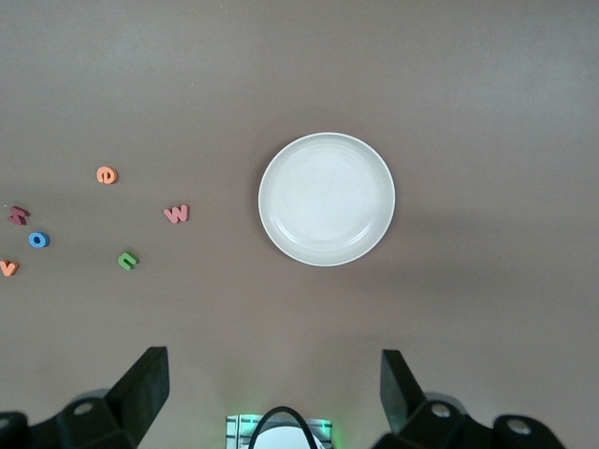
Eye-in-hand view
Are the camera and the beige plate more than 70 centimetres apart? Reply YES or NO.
NO
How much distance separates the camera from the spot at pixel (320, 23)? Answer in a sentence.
It's about 47.9 centimetres away.
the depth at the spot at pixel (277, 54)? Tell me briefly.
Roughly 48.9 centimetres from the viewpoint.
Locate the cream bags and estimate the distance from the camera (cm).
I can't tell, because I don't see any cream bags.
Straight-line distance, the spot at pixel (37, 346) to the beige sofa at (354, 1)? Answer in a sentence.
I can't see the beige sofa here.
